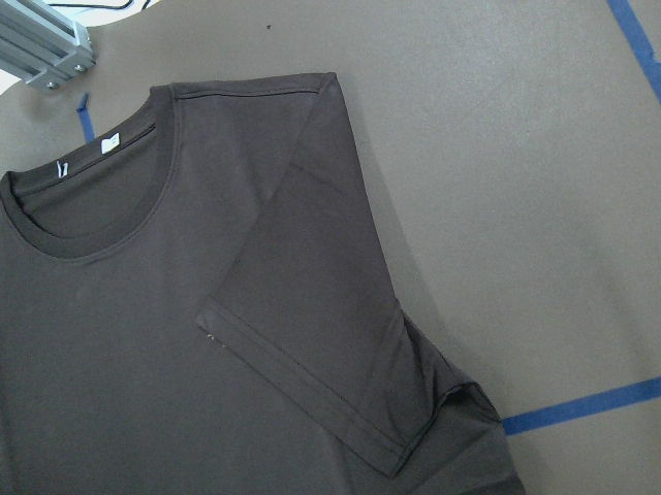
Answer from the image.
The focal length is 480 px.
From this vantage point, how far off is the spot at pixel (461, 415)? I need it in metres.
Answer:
Estimated at 0.282 m.
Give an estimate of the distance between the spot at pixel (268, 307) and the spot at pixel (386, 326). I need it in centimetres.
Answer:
It comes to 8.7 cm.
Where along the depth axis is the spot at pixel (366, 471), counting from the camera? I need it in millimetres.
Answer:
The camera is 299 mm from the spot at pixel (366, 471).
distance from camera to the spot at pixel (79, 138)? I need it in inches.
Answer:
It's roughly 16.7 in from the lens.
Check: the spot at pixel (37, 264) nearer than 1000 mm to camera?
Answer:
yes
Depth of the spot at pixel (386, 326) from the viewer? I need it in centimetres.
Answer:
Approximately 30.5 cm.
